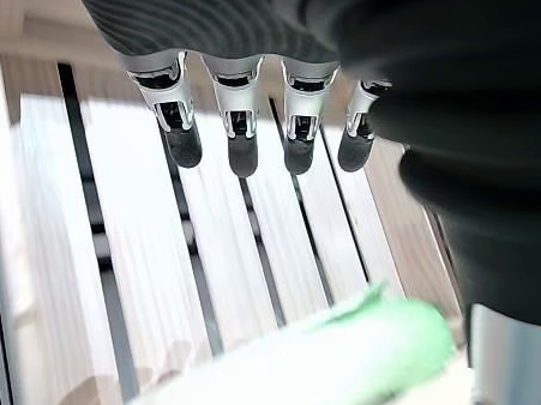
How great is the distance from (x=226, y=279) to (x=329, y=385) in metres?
0.130

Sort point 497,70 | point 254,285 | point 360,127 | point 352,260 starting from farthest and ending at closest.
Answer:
1. point 352,260
2. point 254,285
3. point 360,127
4. point 497,70

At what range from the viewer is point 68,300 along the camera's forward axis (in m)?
0.259

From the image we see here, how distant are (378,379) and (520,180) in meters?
0.288

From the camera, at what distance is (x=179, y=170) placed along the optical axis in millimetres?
359

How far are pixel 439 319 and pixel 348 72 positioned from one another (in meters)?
0.351

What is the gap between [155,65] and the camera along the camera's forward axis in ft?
0.377

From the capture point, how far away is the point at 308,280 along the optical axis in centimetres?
40.7

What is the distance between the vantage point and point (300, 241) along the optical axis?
42.2 cm

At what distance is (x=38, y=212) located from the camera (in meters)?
0.272

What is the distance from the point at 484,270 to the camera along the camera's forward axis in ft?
0.203

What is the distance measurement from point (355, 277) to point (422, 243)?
0.099m

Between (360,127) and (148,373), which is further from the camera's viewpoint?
(148,373)

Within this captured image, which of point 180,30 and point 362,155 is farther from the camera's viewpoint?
point 362,155

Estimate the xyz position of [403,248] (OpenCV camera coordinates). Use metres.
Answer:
(0.177, 0.062, 0.494)

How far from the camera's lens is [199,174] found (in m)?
0.372

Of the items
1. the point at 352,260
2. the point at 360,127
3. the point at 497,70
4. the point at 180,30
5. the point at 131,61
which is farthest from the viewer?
the point at 352,260

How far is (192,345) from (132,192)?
0.453ft

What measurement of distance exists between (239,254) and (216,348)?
93mm

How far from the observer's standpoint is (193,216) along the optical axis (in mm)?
350

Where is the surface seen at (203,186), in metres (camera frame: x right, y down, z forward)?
(-0.065, -0.015, 0.369)

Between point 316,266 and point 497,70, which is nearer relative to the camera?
point 497,70

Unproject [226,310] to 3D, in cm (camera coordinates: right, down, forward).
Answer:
(-4.0, 9.8, 33.1)
